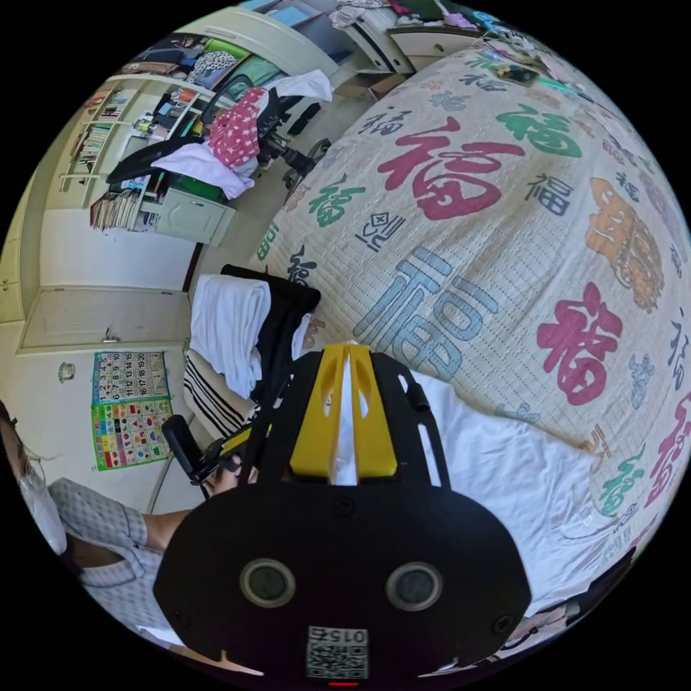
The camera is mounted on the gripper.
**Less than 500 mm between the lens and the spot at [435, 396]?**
yes

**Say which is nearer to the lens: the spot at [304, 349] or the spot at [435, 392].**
the spot at [435, 392]

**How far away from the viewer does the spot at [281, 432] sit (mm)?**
70 mm

